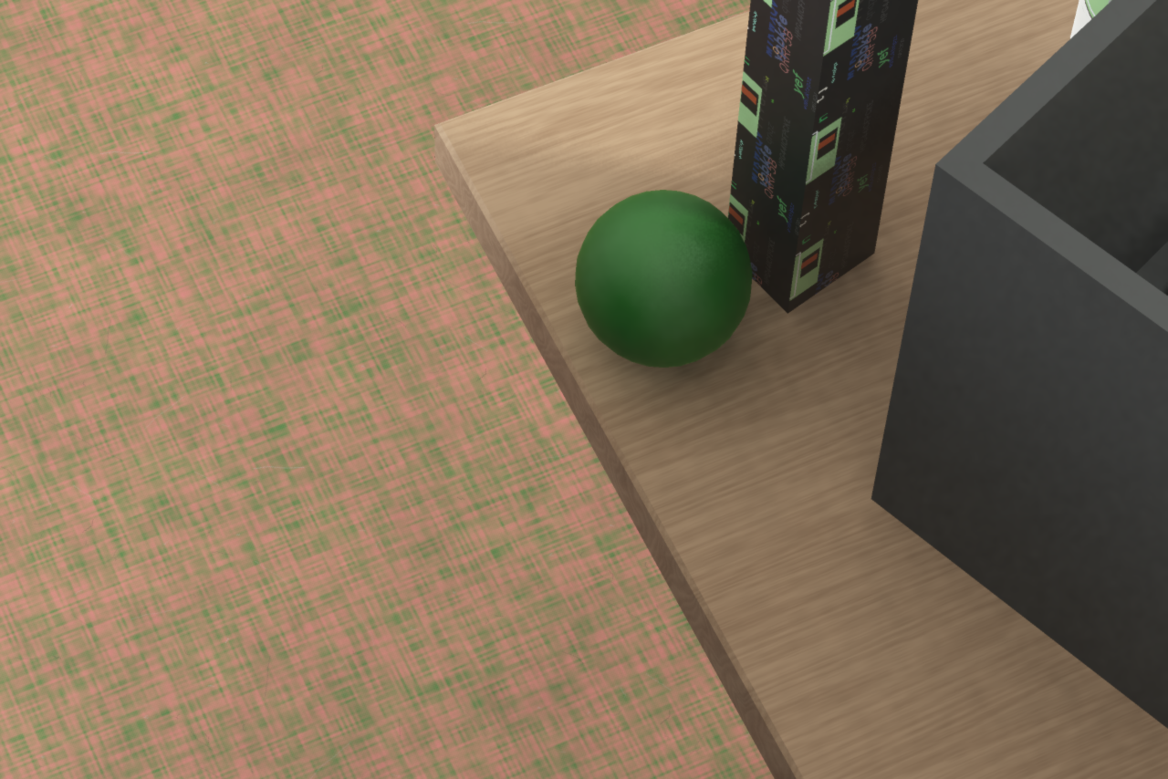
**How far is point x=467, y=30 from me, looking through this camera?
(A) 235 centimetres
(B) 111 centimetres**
A

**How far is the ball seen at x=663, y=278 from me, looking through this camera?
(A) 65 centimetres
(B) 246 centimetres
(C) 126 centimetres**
C

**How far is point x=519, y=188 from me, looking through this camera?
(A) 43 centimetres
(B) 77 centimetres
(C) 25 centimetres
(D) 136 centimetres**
D

